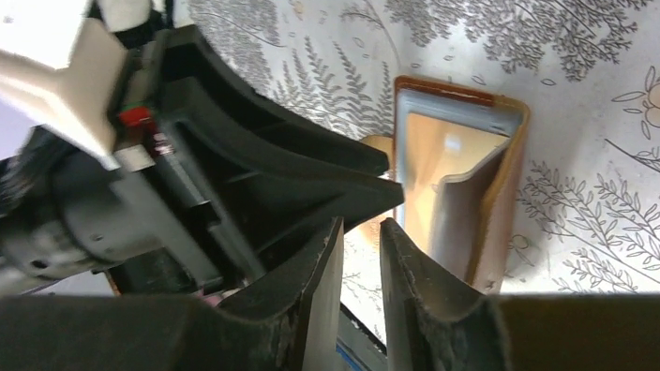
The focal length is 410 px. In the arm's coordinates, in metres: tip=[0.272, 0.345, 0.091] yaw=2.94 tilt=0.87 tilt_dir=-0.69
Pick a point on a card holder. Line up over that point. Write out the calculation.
Card holder: at (459, 148)
Spot straight below the gripper: (462, 167)
Error right in the picture ≈ -0.004 m
Error up in the picture ≈ 0.008 m
Picture right, in the arm's axes = (cos(yaw), sin(yaw)) = (cos(2.94), sin(2.94)) = (-0.980, 0.200)
Picture up, in the arm's axes = (-sin(yaw), cos(yaw)) = (-0.200, -0.980)
Move = error right × picture right + error up × picture up = -0.004 × (-0.980, 0.200) + 0.008 × (-0.200, -0.980) = (0.002, -0.009) m
Target = tip + move = (0.272, 0.345) + (0.002, -0.009) = (0.274, 0.336) m
Length of the move = √(0.002² + (-0.009)²) = 0.009 m
Lined up before moving (within 0.02 m)? 0.009 < 0.02, so yes
